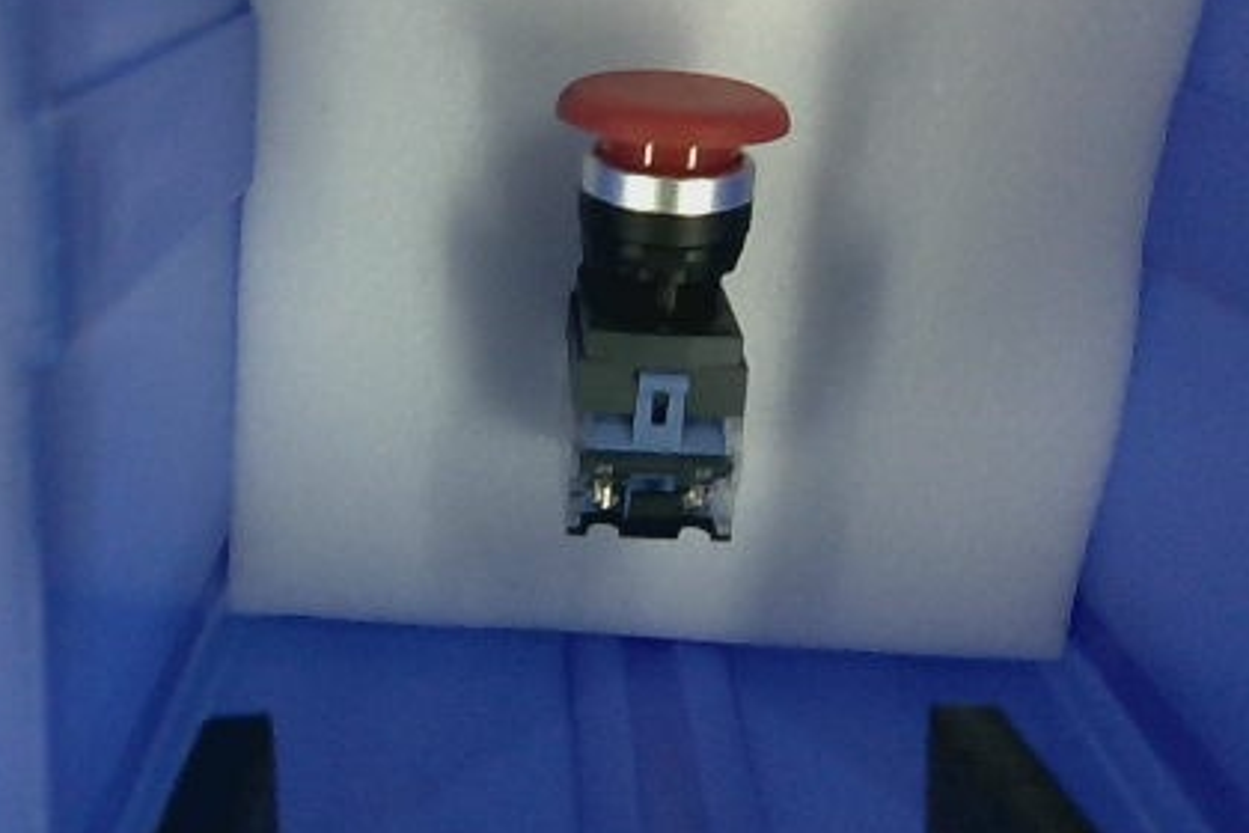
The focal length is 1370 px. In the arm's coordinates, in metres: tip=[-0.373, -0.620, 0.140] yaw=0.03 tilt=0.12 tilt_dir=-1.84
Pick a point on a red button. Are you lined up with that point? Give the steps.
Red button: at (661, 120)
Where the gripper would land: (579, 500)
Offset right in the image ≈ 0.014 m
Offset up in the image ≈ 0.068 m
Image right, in the arm's axes = (cos(yaw), sin(yaw)) = (cos(0.03), sin(0.03)) = (1.000, 0.030)
Image up, in the arm's axes = (-sin(yaw), cos(yaw)) = (-0.030, 1.000)
Move = offset right × image right + offset up × image up = 0.014 × (1.000, 0.030) + 0.068 × (-0.030, 1.000) = (0.012, 0.068) m
Goal = tip + move = (-0.373, -0.620) + (0.012, 0.068) = (-0.361, -0.552) m
Length of the move = √(0.012² + 0.068²) = 0.069 m
Lined up (within 0.02 m)? 0.069 ≥ 0.02, so no
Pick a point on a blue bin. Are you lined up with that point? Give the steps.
Blue bin: at (510, 804)
Where the gripper would land: (579, 500)
Offset right in the image ≈ -0.014 m
Offset up in the image ≈ -0.054 m
Image right, in the arm's axes = (cos(yaw), sin(yaw)) = (cos(0.03), sin(0.03)) = (1.000, 0.030)
Image up, in the arm's axes = (-sin(yaw), cos(yaw)) = (-0.030, 1.000)
Move = offset right × image right + offset up × image up = -0.014 × (1.000, 0.030) + (-0.054) × (-0.030, 1.000) = (-0.012, -0.054) m
Goal = tip + move = (-0.373, -0.620) + (-0.012, -0.054) = (-0.385, -0.674) m
Length of the move = √((-0.012)² + (-0.054)²) = 0.055 m
Lined up (within 0.02 m)? 0.055 ≥ 0.02, so no
